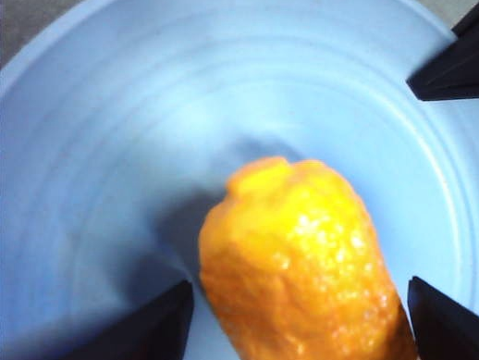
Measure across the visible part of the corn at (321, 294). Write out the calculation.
Real span ≈ 5.0 cm
Opposite edges: (224, 330), (386, 271)
Span in the image = √((386 - 224)² + (330 - 271)²) = 172 px
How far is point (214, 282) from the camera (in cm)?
11.8
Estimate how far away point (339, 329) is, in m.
0.109
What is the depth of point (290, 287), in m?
0.107
